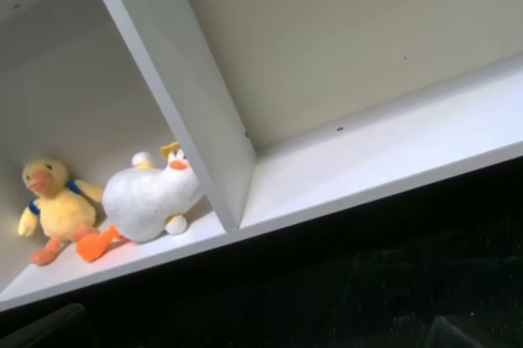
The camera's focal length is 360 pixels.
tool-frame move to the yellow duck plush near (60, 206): 264 mm to the left, 147 mm down, 321 mm forward
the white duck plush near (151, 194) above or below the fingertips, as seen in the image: Above
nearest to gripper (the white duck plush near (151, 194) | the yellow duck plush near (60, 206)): The white duck plush
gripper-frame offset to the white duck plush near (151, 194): 114 mm to the left, 86 mm down, 239 mm forward
